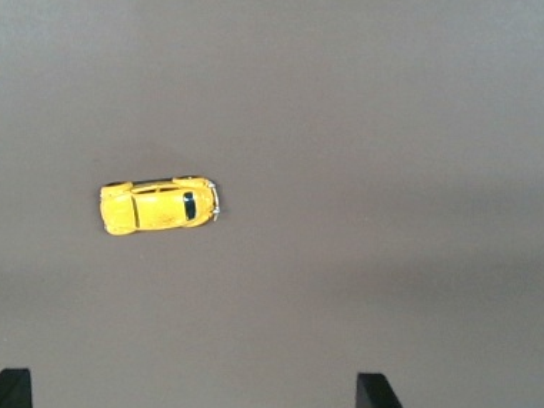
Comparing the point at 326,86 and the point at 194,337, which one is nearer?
the point at 326,86

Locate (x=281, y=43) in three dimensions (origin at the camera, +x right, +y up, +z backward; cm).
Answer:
(0.9, 14.5, -49.5)

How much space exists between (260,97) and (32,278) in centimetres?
28.7

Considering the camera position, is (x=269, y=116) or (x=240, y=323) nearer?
(x=269, y=116)

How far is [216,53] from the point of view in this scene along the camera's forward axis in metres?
0.495

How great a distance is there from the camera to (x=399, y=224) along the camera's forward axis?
53.8 centimetres

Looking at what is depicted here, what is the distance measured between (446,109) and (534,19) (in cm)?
10.9

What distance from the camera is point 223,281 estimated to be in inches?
21.46

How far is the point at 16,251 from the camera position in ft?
1.736

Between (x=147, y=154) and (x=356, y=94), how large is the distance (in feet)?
0.660

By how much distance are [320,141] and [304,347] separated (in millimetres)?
207

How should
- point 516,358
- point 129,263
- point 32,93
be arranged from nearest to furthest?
point 32,93 < point 129,263 < point 516,358

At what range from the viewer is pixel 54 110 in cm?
50.0

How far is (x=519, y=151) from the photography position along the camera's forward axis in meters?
0.526

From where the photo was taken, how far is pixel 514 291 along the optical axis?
557 millimetres

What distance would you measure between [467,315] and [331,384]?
0.496ft

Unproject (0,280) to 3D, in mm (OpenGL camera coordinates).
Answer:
(-270, -76, -535)

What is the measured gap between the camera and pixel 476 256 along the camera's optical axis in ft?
1.798

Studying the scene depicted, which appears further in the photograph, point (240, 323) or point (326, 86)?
point (240, 323)

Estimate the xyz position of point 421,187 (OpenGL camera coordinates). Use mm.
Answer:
(140, 16, -531)

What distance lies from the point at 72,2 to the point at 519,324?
1.726 feet

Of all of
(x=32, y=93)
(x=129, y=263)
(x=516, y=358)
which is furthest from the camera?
(x=516, y=358)

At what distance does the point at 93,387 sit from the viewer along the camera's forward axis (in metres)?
0.565
